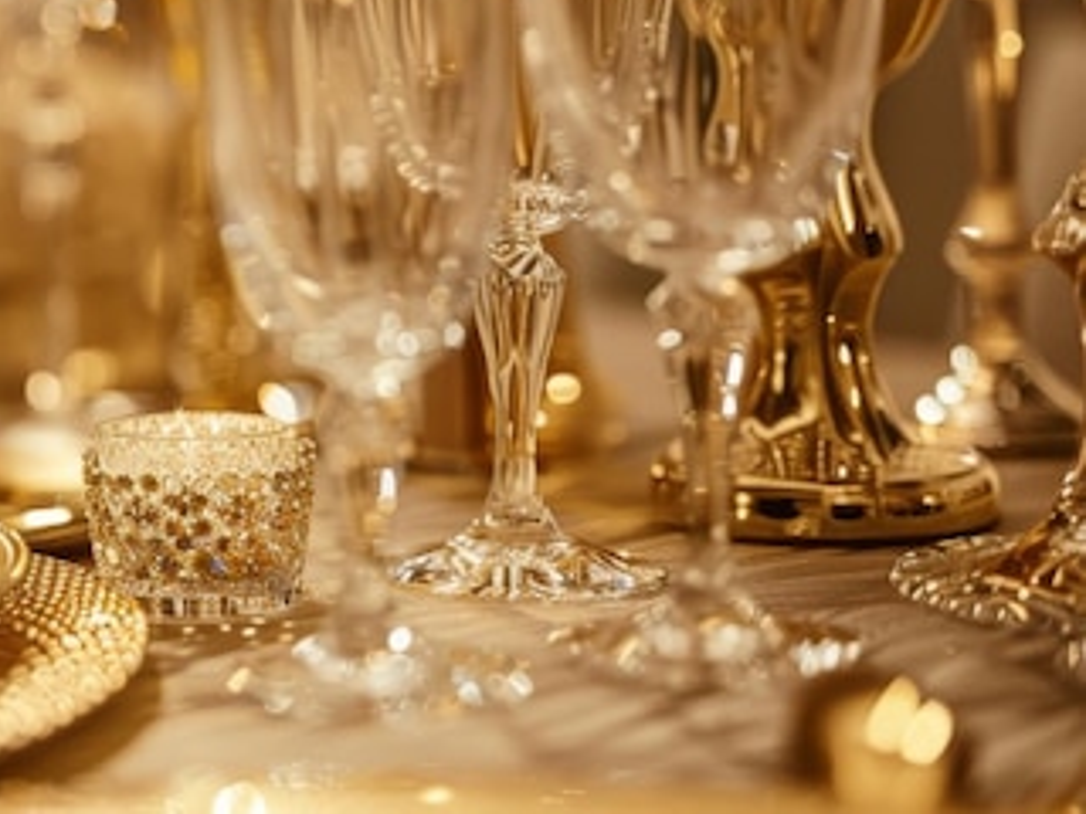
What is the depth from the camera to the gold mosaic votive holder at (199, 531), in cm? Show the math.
Edges: (85, 514), (311, 514)
Actual size across the view ≈ 6.2 cm
Size in the image = 311 - 85 = 226 px
Focal length ≈ 4200 px
Depth = focal length * actual size / size in the image = 4200 * 6.2 / 226 = 115.2 cm
